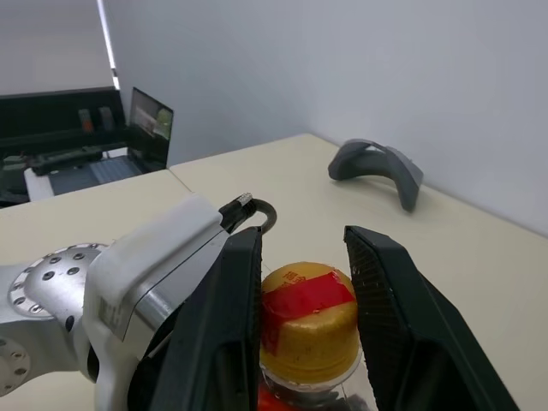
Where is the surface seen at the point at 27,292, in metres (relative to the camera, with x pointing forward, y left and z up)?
(0.168, 0.122, -0.043)

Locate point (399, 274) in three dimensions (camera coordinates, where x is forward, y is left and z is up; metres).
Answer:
(0.071, -0.027, -0.014)

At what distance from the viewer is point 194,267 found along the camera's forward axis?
0.11 meters

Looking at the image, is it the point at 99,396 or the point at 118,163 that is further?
the point at 118,163

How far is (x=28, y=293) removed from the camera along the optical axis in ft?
0.55

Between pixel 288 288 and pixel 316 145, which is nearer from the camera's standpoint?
pixel 288 288

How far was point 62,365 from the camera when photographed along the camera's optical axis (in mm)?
179

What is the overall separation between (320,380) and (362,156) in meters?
0.57

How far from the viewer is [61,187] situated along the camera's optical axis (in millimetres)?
847

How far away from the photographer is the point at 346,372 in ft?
0.29

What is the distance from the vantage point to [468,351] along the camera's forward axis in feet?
0.20

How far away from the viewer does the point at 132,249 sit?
103 millimetres

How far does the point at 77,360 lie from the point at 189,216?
0.386ft

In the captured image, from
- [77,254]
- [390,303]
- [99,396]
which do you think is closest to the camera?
[390,303]

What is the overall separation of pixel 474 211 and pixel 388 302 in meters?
0.59

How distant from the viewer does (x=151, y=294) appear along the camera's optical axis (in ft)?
0.32

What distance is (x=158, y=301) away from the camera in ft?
0.32

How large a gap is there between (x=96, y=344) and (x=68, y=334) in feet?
0.18

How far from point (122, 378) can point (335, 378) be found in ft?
0.27

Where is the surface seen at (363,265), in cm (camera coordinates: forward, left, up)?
(8.4, -2.3, -1.5)

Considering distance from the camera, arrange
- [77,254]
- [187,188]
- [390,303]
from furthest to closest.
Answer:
[187,188], [77,254], [390,303]

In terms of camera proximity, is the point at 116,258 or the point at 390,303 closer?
the point at 390,303
